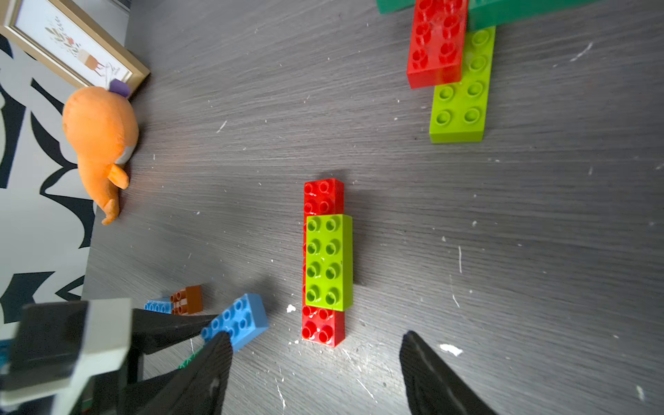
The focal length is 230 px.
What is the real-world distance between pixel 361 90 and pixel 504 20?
0.105 meters

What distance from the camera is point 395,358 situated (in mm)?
175

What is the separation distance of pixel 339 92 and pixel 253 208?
0.151 meters

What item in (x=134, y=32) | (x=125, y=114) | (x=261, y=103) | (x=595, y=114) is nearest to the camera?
(x=595, y=114)

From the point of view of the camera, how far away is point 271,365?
23.6 cm

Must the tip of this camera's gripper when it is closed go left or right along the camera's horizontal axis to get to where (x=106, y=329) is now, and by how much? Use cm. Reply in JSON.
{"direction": "left", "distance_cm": 12.6}

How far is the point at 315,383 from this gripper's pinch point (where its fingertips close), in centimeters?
14.7

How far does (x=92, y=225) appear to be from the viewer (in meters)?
0.614

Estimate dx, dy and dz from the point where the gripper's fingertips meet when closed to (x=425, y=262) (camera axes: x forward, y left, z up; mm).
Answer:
(76, -78, 14)

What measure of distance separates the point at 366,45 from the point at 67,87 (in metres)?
0.712

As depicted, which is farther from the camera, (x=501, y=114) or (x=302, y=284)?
(x=302, y=284)

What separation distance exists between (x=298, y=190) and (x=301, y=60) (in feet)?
0.453

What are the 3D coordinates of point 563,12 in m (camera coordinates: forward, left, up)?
(0.146, -0.154, 0.115)

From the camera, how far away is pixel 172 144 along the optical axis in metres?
0.398

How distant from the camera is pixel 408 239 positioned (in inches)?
7.06

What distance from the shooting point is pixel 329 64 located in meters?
0.239

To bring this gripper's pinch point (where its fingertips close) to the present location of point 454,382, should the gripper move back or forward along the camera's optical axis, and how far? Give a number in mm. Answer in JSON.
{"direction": "back", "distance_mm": 29}

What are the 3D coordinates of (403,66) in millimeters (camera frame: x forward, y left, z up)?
(197, -71, 113)

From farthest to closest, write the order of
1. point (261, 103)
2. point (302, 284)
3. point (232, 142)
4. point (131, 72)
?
point (131, 72) > point (232, 142) > point (261, 103) > point (302, 284)

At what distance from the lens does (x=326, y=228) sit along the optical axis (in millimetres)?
175

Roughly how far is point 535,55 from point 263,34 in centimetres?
28.6

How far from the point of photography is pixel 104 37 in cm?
41.9

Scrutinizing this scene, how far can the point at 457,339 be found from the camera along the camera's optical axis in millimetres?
156

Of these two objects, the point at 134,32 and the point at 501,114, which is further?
the point at 134,32

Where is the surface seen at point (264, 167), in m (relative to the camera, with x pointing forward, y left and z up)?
(0.273, 0.065, 0.045)

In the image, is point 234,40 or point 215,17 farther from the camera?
point 215,17

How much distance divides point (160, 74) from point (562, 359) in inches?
25.28
